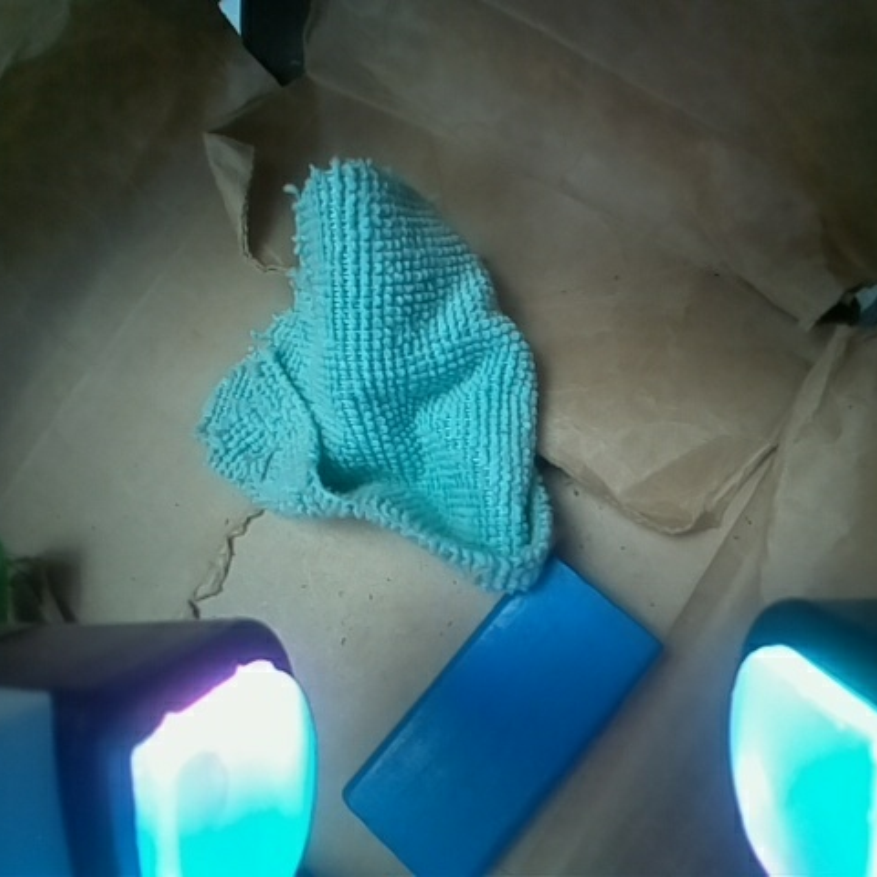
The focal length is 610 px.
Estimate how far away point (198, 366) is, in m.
0.151
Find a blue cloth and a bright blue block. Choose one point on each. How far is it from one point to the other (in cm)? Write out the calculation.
Blue cloth: pixel (380, 406), depth ≈ 11.5 cm
Bright blue block: pixel (549, 667), depth ≈ 11.1 cm
Offset across the image ≈ 5.8 cm
Depth offset = 11.5 - 11.1 = 0.4 cm
Total distance = √(offset across the image² + depth offset²) = √(5.8² + 0.4²) = 5.8 cm
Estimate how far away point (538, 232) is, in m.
0.146
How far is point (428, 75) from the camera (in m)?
0.147
